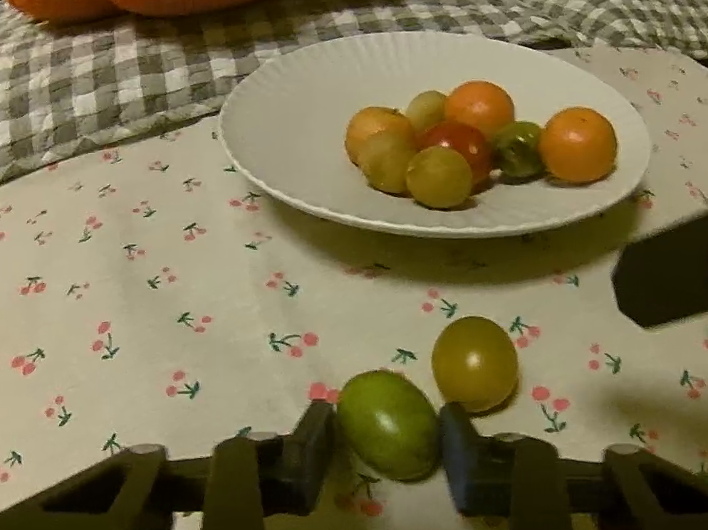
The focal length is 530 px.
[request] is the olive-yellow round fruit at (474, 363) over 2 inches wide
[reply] Nope
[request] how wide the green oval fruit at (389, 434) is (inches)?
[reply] 1.4 inches
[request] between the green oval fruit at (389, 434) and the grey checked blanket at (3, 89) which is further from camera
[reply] The grey checked blanket
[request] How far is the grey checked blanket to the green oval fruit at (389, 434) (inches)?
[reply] 13.1 inches
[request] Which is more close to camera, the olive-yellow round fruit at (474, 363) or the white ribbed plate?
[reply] The olive-yellow round fruit
